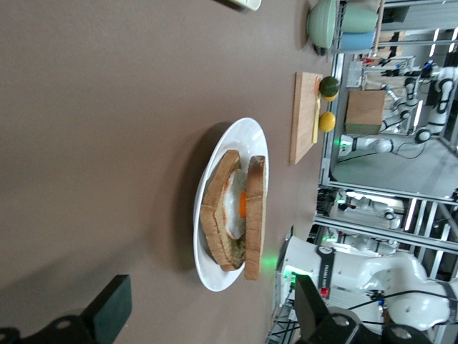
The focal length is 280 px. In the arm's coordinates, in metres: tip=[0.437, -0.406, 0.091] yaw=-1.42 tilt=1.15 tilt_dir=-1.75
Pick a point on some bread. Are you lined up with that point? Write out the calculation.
Bread: at (256, 183)
Spot straight below the gripper: (98, 240)
Error right in the picture ~ 0.158 m
Error up in the picture ~ -0.007 m, ignoring height (the point only appears above the landing spot because of the viewpoint)
Picture right, in the arm's axes = (cos(yaw), sin(yaw)) = (cos(-1.42), sin(-1.42)) = (0.150, -0.989)
Picture up, in the arm's axes = (-sin(yaw), cos(yaw)) = (0.989, 0.150)
Move = error right * picture right + error up * picture up = 0.158 * (0.150, -0.989) + (-0.007) * (0.989, 0.150) = (0.017, -0.157) m
Target = tip + move = (0.437, -0.406) + (0.017, -0.157) = (0.454, -0.563) m
Distance to move = sqrt(0.017**2 + (-0.157)**2) = 0.158 m
Lined up (within 0.02 m)? 0.158 >= 0.02, so no
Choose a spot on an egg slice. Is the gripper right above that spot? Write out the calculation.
Egg slice: at (236, 184)
Spot straight below the gripper: (98, 240)
Error right in the picture ~ 0.177 m
Error up in the picture ~ -0.022 m, ignoring height (the point only appears above the landing spot because of the viewpoint)
Picture right, in the arm's axes = (cos(yaw), sin(yaw)) = (cos(-1.42), sin(-1.42)) = (0.150, -0.989)
Picture up, in the arm's axes = (-sin(yaw), cos(yaw)) = (0.989, 0.150)
Move = error right * picture right + error up * picture up = 0.177 * (0.150, -0.989) + (-0.022) * (0.989, 0.150) = (0.005, -0.178) m
Target = tip + move = (0.437, -0.406) + (0.005, -0.178) = (0.442, -0.584) m
Distance to move = sqrt(0.005**2 + (-0.178)**2) = 0.178 m
Lined up (within 0.02 m)? 0.178 >= 0.02, so no
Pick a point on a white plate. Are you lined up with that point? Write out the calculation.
White plate: at (244, 136)
Spot straight below the gripper: (98, 240)
Error right in the picture ~ 0.221 m
Error up in the picture ~ 0.028 m
Picture right, in the arm's axes = (cos(yaw), sin(yaw)) = (cos(-1.42), sin(-1.42)) = (0.150, -0.989)
Picture up, in the arm's axes = (-sin(yaw), cos(yaw)) = (0.989, 0.150)
Move = error right * picture right + error up * picture up = 0.221 * (0.150, -0.989) + 0.028 * (0.989, 0.150) = (0.061, -0.214) m
Target = tip + move = (0.437, -0.406) + (0.061, -0.214) = (0.498, -0.620) m
Distance to move = sqrt(0.061**2 + (-0.214)**2) = 0.223 m
Lined up (within 0.02 m)? 0.223 >= 0.02, so no
